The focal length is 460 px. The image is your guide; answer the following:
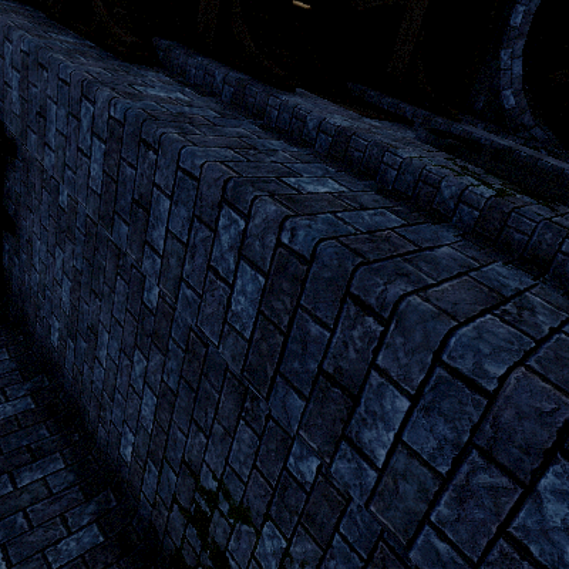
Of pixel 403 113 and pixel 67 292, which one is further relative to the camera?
pixel 403 113

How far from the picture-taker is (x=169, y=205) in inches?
89.8

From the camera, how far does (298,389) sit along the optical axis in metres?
1.82

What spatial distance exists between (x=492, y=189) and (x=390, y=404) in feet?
7.67

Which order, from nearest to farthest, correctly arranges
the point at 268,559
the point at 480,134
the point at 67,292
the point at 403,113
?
the point at 268,559
the point at 67,292
the point at 480,134
the point at 403,113

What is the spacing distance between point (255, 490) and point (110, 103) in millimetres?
2289

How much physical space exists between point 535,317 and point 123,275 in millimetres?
2855

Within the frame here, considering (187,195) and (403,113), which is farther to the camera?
(403,113)

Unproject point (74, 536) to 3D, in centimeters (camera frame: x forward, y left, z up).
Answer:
(393, 157, -190)

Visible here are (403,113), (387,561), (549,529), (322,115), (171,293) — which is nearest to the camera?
(549,529)

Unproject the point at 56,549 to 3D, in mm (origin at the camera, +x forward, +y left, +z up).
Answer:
(3836, 1657, -1939)

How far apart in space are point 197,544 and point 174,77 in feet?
15.0

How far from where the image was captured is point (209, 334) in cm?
222

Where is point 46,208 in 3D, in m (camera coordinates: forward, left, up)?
(4.46, 2.17, 0.73)

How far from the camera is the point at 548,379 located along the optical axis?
118 centimetres

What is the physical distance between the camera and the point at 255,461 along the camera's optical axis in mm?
2651

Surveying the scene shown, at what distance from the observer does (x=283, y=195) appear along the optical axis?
6.23 feet

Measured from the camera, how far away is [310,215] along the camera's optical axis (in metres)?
1.78

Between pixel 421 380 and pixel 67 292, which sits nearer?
pixel 421 380

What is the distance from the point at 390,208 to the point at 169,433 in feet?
7.34

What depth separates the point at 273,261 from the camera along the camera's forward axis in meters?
1.79

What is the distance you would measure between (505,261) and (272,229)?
5.85ft

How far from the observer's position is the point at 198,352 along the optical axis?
2900 millimetres
